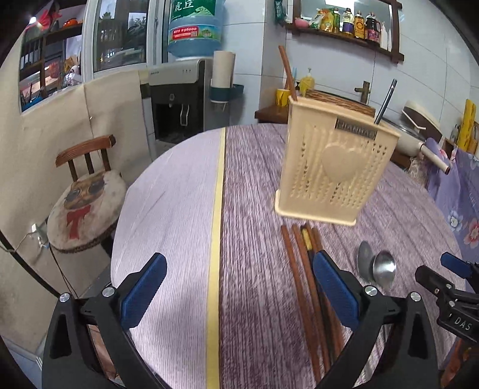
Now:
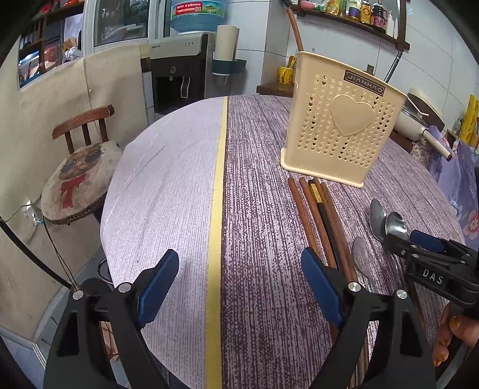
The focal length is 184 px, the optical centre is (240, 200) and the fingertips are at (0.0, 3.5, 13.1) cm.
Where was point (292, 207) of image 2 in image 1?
[283, 255]
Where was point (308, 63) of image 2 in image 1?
[299, 115]
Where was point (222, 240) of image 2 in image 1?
[219, 290]
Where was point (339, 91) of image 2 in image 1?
[329, 140]
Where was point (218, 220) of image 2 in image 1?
[216, 272]
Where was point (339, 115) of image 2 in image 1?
[329, 164]
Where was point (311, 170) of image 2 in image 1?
[304, 213]
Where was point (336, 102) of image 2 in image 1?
[327, 152]
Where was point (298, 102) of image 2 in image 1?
[290, 153]
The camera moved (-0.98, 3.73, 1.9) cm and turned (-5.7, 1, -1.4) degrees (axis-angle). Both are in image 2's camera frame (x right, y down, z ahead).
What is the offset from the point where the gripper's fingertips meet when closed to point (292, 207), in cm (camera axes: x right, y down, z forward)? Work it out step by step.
Match in image 1: (283, 255)
Lens distortion: too large to triangulate
Estimated depth ≈ 19.0 cm
Right of the camera ≈ 5.6 cm
Down from the camera ≈ 0.7 cm
From the fingertips = (right, down, depth) - fingertips = (5.6, 0.7, 19.0) - (0.0, 3.5, 13.1) = (5.6, -2.8, 5.9) cm
Would closing now pinch that exact spot? no
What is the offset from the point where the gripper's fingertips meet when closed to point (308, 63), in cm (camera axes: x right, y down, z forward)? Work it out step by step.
Match in image 1: (299, 115)
Lens distortion: too large to triangulate
Estimated depth ≈ 13.6 cm
Right of the camera ≈ 6.8 cm
Down from the camera ≈ -13.6 cm
From the fingertips = (right, down, depth) - fingertips = (6.8, -13.6, 13.6) - (0.0, 3.5, 13.1) = (6.8, -17.1, 0.5) cm
Would closing now pinch that exact spot? no
